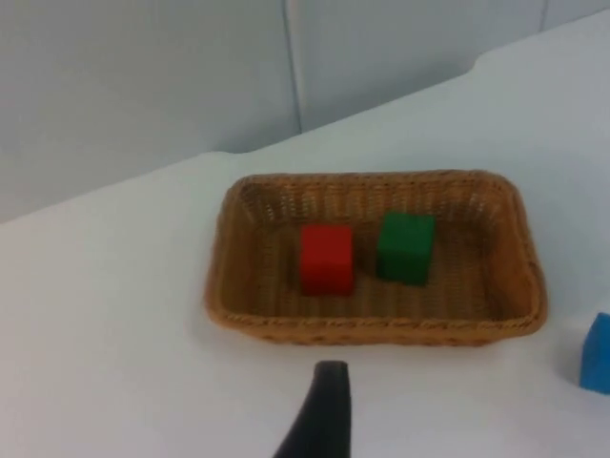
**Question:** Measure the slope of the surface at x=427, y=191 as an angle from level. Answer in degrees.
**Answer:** 74

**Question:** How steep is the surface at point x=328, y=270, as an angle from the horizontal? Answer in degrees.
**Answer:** 87

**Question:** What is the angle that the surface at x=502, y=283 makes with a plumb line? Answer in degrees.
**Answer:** 22

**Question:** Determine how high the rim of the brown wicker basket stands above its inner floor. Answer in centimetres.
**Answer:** 5.6

